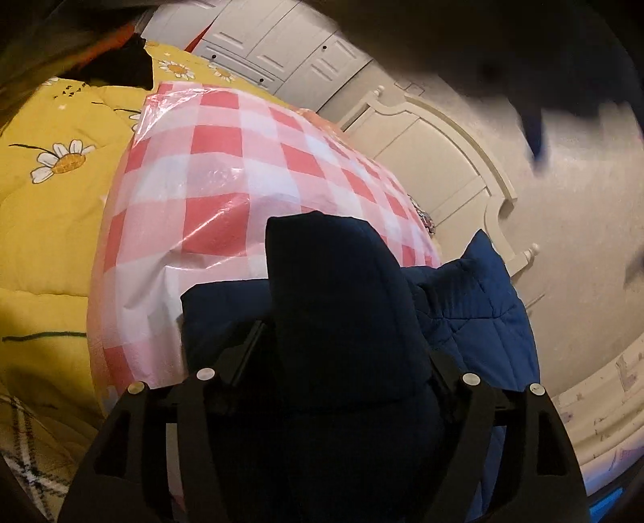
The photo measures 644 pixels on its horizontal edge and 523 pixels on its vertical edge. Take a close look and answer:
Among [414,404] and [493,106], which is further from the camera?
[493,106]

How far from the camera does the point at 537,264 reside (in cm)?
89.7

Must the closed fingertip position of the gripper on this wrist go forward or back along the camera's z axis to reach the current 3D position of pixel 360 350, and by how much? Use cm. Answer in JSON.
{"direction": "back", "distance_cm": 4.9}

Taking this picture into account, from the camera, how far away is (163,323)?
0.13 m

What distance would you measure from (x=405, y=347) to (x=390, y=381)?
0.01 m

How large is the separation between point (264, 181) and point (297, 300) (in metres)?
0.17

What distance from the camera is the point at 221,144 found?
0.21 metres

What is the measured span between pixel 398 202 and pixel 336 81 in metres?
2.02

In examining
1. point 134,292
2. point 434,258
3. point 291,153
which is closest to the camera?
point 134,292

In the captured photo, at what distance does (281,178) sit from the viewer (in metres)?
0.24

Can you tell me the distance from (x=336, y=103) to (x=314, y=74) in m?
0.35

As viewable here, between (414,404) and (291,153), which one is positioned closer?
(414,404)

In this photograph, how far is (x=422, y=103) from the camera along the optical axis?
128.9cm

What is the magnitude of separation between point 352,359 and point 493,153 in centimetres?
151.9

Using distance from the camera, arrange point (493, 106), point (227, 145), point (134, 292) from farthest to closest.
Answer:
point (493, 106)
point (227, 145)
point (134, 292)

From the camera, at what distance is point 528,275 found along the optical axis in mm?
929

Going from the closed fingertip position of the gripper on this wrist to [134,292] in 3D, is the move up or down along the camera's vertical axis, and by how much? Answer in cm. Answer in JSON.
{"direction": "up", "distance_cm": 2.0}

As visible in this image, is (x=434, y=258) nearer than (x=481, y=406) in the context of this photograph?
No

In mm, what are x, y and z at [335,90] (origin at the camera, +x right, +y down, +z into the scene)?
(106, -1612, 1856)

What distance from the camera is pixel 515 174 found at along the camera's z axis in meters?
0.98

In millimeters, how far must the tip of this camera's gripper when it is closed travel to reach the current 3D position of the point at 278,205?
139

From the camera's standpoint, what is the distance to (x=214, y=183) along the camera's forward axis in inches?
7.36

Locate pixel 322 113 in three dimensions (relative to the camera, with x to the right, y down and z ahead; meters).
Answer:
(-0.016, -1.407, 1.979)

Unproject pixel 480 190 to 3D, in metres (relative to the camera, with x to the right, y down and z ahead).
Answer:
(0.823, -0.398, 1.079)

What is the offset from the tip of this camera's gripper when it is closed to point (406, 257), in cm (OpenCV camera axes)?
(14.2, -5.2, 28.6)

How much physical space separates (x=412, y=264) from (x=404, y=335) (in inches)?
14.63

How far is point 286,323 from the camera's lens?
89 millimetres
